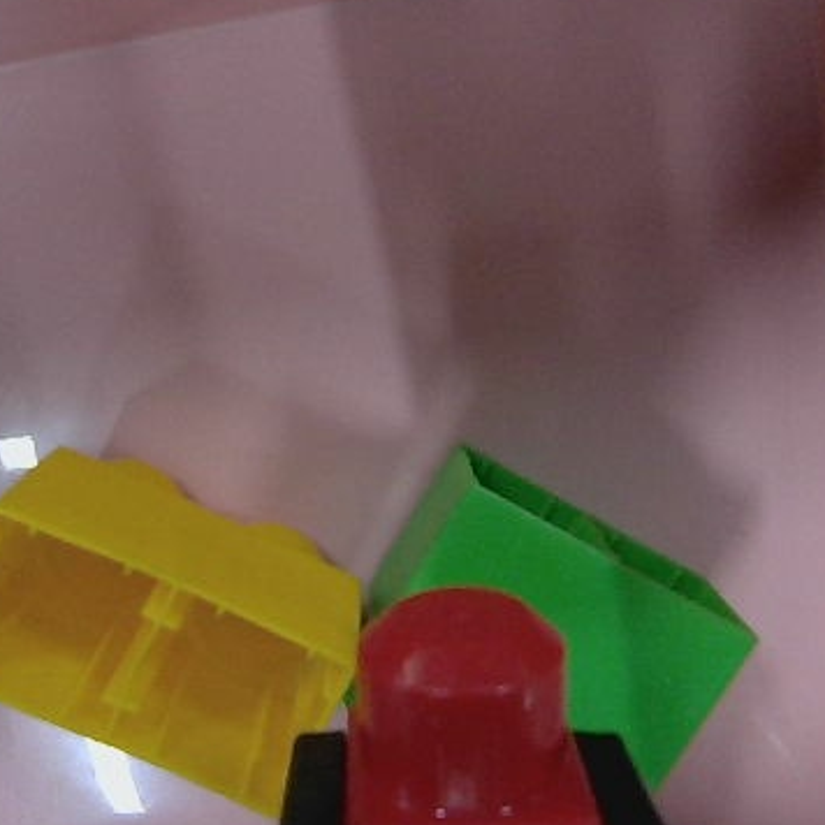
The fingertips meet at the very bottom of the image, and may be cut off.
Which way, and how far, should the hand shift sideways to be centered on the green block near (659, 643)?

38 mm to the right.

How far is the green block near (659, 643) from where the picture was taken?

193 mm.

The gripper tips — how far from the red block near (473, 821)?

33 mm.

